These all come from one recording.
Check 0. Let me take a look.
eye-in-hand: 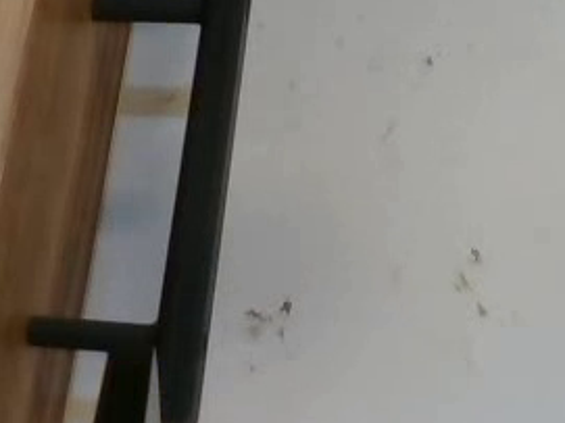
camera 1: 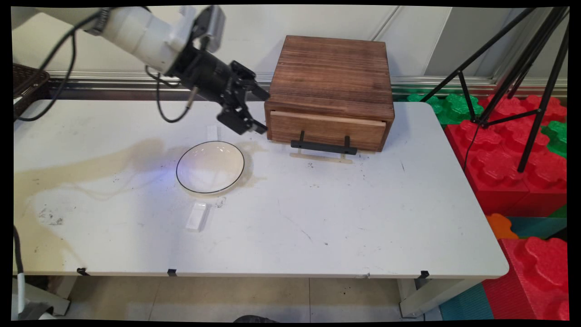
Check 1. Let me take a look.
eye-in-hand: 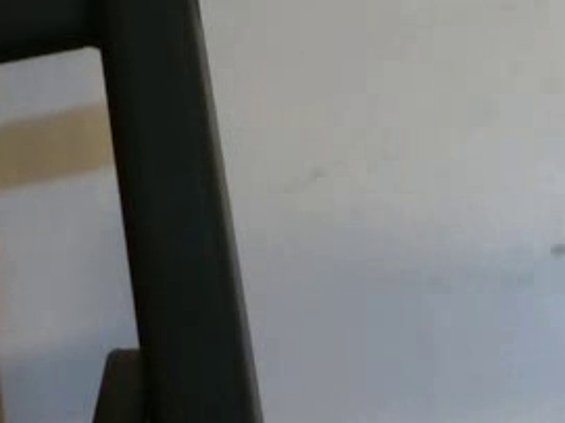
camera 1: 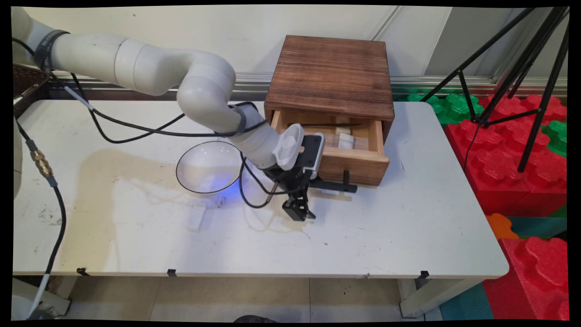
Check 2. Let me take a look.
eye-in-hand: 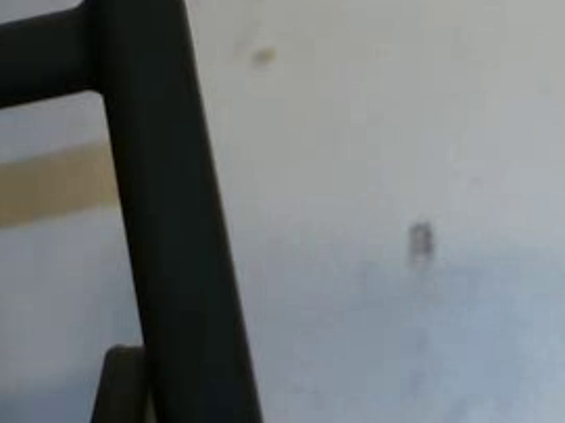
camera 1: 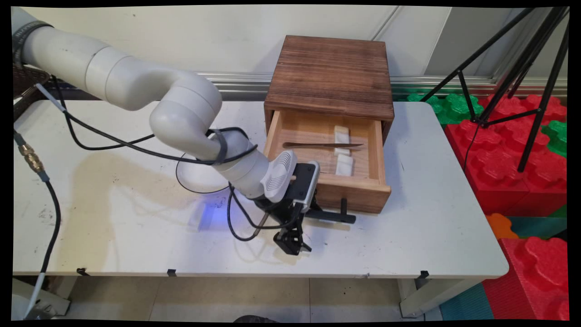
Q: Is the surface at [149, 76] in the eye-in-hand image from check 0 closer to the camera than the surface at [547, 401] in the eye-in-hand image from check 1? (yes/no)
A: no
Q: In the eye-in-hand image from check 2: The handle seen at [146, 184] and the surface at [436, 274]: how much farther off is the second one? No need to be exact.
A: 9 centimeters
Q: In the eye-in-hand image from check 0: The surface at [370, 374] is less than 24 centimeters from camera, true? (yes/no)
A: no
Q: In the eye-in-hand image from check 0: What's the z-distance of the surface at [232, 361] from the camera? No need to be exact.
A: 45 centimeters
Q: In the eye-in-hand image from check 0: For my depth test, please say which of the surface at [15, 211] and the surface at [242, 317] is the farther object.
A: the surface at [242, 317]
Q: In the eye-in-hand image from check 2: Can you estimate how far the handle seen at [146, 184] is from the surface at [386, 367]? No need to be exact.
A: 9 centimeters
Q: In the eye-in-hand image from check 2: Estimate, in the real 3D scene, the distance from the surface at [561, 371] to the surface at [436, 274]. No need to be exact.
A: 3 centimeters
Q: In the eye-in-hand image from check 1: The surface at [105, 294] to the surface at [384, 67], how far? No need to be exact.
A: 7 centimeters
